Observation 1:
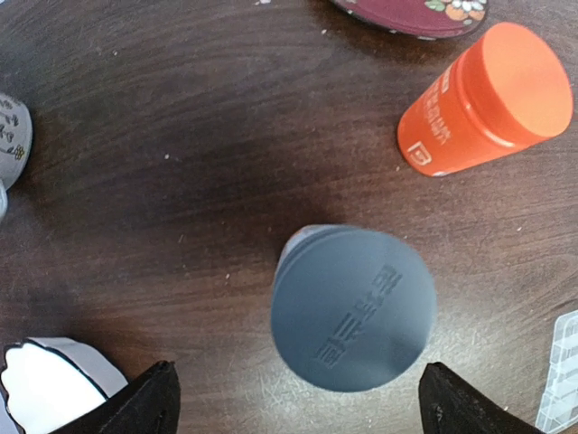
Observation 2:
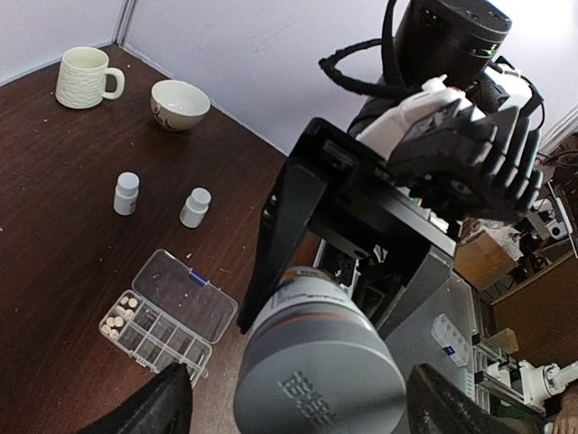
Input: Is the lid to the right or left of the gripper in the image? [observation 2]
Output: left
